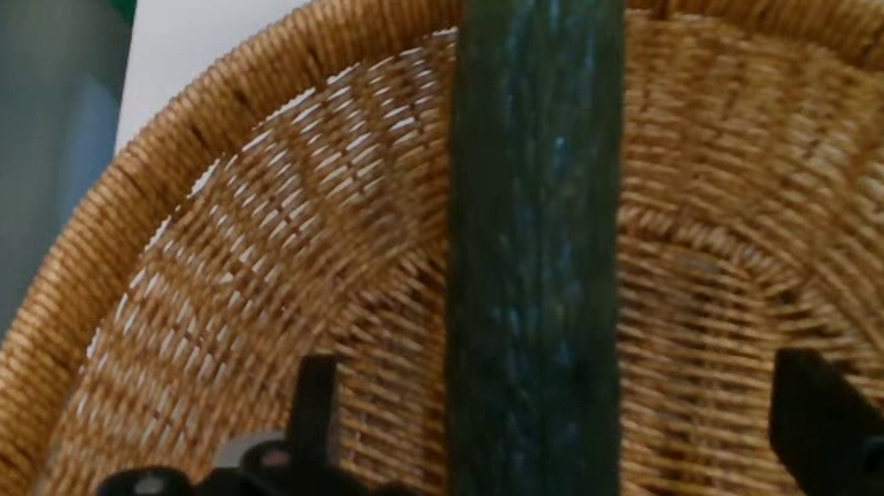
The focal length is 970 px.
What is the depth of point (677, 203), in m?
0.278
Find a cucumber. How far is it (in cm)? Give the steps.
Position in the image: (538, 232)
Edge pixels: (451, 202), (616, 203)
Size in pixels = sqrt((616 - 451)^2 + (203 - 202)^2) = 165 px
Real size ≈ 3.7 cm
Distance = focal length * real size / size in pixels = 970 * 3.7 / 165 = 21.8 cm
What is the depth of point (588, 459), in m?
0.207
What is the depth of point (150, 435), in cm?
26.6
